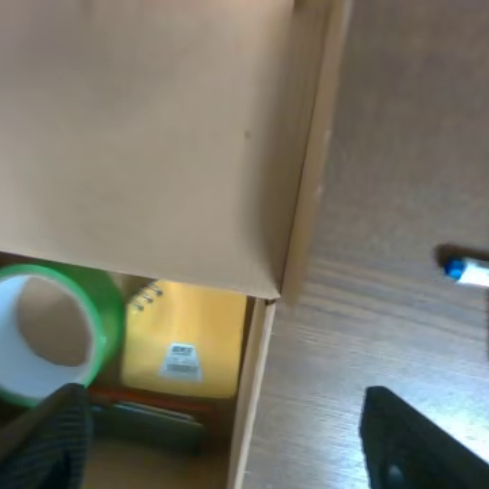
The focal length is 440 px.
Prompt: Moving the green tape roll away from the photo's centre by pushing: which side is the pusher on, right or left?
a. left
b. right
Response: b.

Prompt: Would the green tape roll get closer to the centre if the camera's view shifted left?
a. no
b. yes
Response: b.

